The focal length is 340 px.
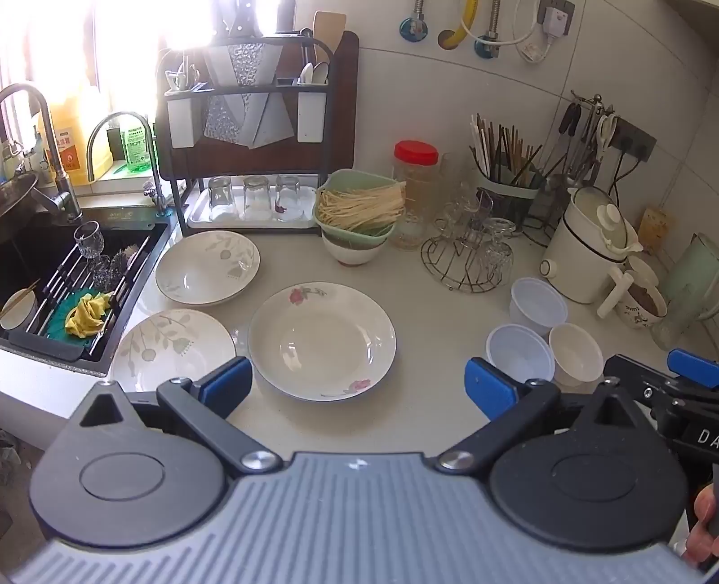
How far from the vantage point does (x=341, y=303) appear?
52.6 centimetres

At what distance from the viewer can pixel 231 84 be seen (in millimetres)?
449

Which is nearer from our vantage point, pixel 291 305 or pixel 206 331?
pixel 206 331

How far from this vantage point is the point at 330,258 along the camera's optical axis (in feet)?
2.055

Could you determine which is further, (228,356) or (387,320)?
(387,320)

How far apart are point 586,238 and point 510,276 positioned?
0.182 m

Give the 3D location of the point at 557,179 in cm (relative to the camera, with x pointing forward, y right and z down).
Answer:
(71.3, 49.6, -26.0)

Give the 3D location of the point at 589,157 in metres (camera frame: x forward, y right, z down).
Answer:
(0.609, 0.534, -0.290)

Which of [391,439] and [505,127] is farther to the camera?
[505,127]

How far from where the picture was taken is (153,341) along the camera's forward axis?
17.04 inches

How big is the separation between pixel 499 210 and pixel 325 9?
57.4cm

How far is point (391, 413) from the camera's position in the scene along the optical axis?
42.1 cm

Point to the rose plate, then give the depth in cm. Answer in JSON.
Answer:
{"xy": [321, 340], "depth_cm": 48.7}

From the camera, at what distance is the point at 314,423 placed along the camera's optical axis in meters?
0.398

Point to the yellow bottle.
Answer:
(68, 144)

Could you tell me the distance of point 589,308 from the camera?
616mm

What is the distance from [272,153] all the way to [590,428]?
2.213 feet

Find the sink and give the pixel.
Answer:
[54, 270]

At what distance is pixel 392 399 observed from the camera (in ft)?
1.430

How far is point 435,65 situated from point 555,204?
1.561ft
